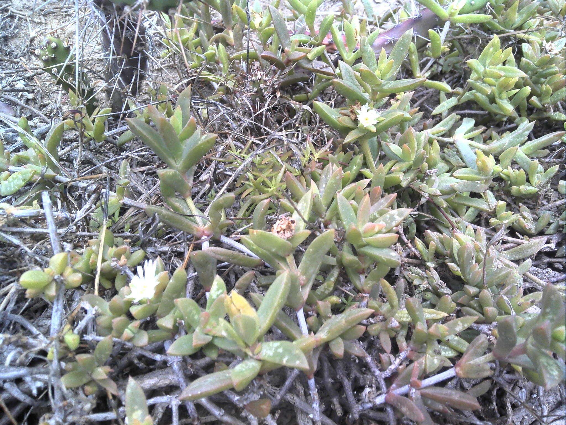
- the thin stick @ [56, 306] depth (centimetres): 29.9
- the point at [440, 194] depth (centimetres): 39.1
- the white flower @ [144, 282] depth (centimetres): 30.5
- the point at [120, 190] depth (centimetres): 36.5
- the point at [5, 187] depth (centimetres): 34.5
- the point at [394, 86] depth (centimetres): 39.4
